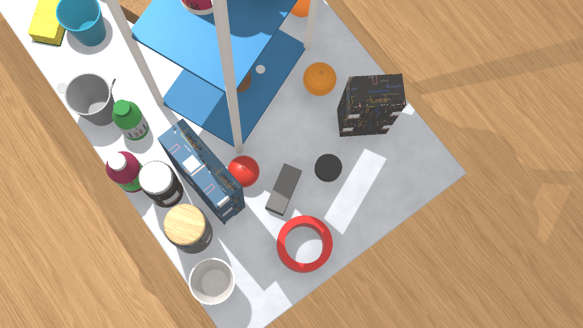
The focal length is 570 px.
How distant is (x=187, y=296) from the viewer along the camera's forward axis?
6.426 feet

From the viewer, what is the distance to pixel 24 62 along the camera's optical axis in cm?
213.9

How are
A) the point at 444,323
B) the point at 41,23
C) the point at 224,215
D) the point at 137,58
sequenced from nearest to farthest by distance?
the point at 137,58 < the point at 224,215 < the point at 41,23 < the point at 444,323

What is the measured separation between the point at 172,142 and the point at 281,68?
1.135ft

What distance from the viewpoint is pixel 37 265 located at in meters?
1.959

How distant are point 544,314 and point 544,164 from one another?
21.29 inches

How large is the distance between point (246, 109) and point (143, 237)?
99.3 centimetres

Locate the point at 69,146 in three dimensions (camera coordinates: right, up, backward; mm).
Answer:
(-797, 62, -2068)

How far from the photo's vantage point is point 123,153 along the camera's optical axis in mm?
1042

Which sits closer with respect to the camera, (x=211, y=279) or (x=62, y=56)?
(x=211, y=279)

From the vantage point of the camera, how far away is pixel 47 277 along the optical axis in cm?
195.1

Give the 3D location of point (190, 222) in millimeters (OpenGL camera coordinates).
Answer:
(-175, -100, -992)

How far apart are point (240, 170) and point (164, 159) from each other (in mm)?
170

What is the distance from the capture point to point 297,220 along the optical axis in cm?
108.9

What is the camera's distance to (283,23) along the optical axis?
4.080 feet

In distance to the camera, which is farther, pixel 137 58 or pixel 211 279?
pixel 211 279

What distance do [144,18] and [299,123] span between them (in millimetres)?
408

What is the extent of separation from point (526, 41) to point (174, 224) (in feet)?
5.918

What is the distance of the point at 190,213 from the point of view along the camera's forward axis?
99.6cm

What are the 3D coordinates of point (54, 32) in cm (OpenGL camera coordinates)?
(-48.0, 26.8, -116.8)

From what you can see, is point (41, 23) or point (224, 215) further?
point (41, 23)

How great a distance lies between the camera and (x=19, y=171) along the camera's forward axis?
6.681 feet

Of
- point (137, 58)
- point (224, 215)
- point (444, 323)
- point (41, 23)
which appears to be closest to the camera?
point (137, 58)
